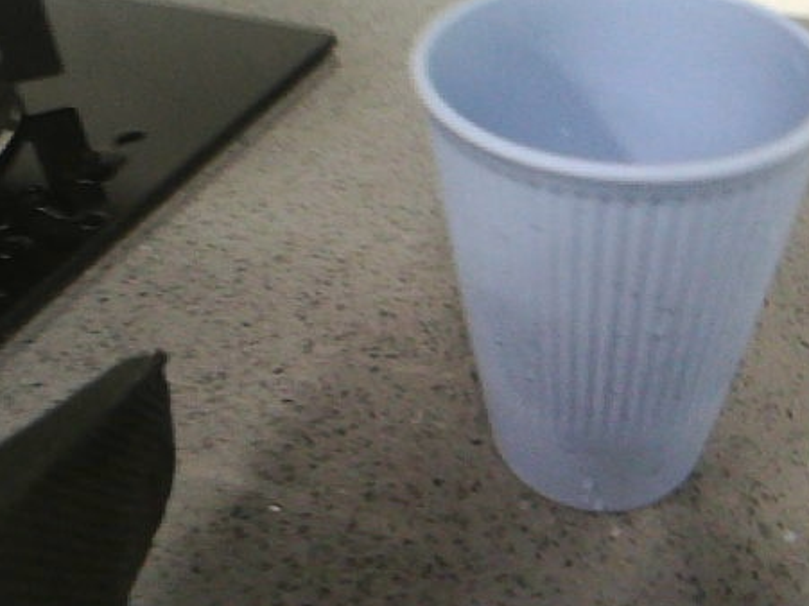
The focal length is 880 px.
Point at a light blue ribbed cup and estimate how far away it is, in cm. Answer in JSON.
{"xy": [621, 248], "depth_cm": 15.2}
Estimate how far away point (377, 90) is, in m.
0.385
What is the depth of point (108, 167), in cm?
31.9
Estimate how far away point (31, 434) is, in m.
0.090
